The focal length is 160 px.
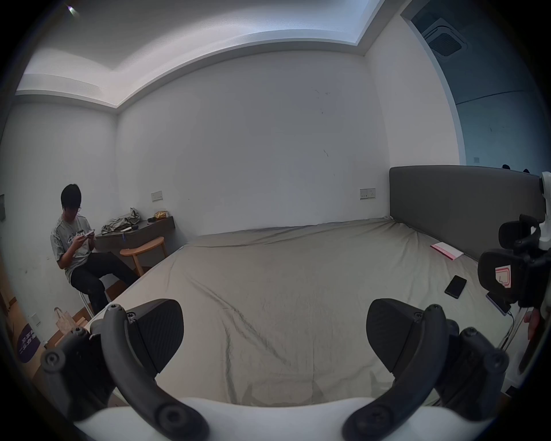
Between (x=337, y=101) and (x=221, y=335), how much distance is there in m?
1.843

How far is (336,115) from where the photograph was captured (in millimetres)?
1232

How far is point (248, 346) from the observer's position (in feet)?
1.256

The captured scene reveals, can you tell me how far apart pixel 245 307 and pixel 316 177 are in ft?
3.915

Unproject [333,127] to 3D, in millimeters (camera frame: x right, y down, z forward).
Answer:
(519, -847, 1268)

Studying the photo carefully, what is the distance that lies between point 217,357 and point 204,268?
0.621 meters

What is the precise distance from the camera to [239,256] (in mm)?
1012

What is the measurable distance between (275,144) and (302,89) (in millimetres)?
623

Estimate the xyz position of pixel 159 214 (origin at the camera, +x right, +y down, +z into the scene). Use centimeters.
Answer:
(-122.0, -7.6, 143.2)

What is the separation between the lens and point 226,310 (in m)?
0.545

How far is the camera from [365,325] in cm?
39.0

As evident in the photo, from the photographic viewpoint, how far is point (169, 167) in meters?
1.424

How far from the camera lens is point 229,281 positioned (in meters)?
0.741

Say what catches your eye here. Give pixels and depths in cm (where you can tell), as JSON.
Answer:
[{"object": "wooden stool", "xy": [143, 253], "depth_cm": 100.7}, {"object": "person", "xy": [75, 238]}, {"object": "desk", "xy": [140, 230], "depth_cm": 107.8}, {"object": "bare grey-green bed sheet", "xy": [282, 282], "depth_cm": 69.5}, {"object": "dark phone", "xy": [456, 286]}]

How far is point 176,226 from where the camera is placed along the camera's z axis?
1574mm

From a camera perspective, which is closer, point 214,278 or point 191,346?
point 191,346

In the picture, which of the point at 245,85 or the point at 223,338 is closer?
the point at 223,338

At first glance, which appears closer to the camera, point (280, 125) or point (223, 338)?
point (223, 338)
